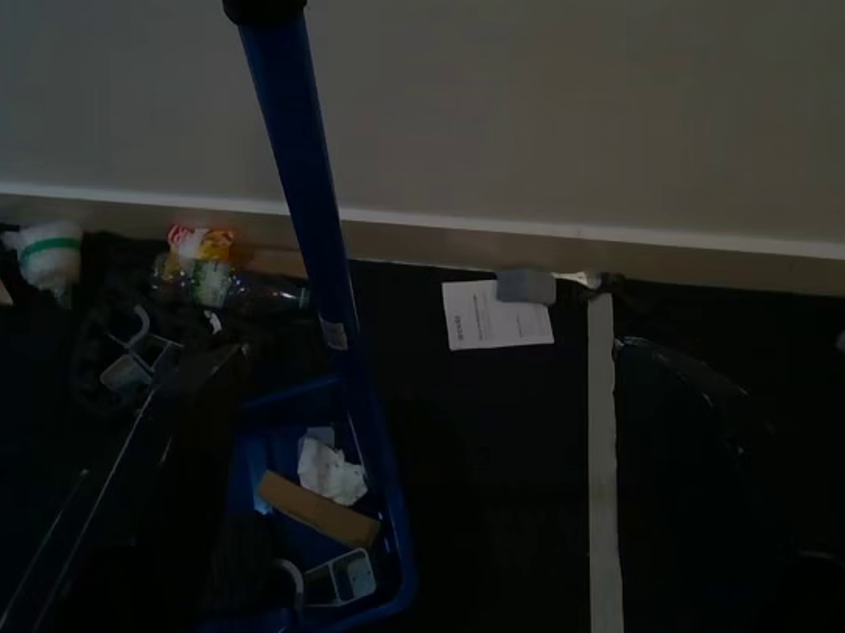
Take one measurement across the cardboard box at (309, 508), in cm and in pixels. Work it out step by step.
Real size ≈ 14.0 cm
Edges: (260, 486), (373, 538)
Size in the image = √((373 - 260)² + (538 - 486)²) = 124 px
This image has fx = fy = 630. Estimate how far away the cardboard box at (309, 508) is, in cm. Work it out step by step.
Depth = focal length · real size / size in the image = 630 · 14.0 / 124 = 71.1 cm
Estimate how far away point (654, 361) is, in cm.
9.8
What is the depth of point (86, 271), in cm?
88.7
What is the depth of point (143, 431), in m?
0.080
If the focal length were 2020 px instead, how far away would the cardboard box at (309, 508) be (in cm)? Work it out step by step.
Depth = focal length · real size / size in the image = 2020 · 14.0 / 124 = 228.1 cm
